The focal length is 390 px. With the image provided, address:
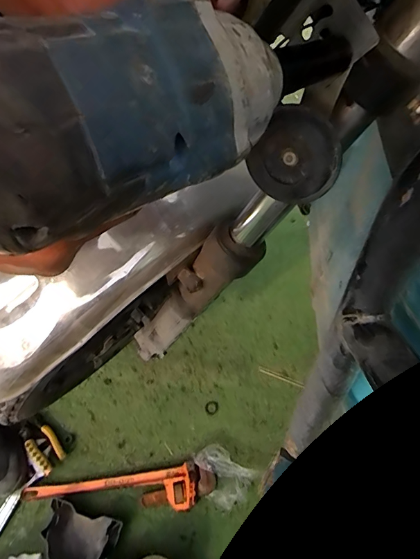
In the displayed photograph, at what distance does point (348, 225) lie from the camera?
1.580ft

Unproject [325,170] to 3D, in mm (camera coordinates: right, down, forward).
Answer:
(72, -68, 240)

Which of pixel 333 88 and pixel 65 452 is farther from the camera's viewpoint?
pixel 65 452

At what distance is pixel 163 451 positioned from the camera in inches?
31.68

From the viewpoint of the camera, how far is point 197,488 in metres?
0.747

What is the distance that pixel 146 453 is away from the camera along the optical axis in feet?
2.641

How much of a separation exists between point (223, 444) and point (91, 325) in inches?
22.05

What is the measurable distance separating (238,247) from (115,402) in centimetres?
63.0

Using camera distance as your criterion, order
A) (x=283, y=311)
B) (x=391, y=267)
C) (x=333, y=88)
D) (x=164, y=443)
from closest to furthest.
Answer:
1. (x=333, y=88)
2. (x=391, y=267)
3. (x=164, y=443)
4. (x=283, y=311)

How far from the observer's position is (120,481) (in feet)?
2.523

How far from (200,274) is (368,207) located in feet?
0.664

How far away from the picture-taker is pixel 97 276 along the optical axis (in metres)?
0.331

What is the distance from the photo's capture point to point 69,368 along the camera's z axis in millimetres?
661

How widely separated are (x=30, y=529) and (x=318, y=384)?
671mm

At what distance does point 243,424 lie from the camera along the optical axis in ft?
2.680

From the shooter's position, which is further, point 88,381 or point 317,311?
point 88,381

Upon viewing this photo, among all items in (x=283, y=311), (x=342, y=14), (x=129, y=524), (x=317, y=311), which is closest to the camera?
(x=342, y=14)

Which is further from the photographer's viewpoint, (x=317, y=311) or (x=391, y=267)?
(x=317, y=311)

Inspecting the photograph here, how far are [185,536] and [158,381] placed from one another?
0.301 meters

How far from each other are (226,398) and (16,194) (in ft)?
2.672

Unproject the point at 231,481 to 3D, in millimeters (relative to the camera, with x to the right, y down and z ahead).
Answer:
(42, 393, 751)

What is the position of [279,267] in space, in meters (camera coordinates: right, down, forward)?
(0.182, -0.032, 1.011)

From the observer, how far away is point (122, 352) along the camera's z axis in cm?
90.5
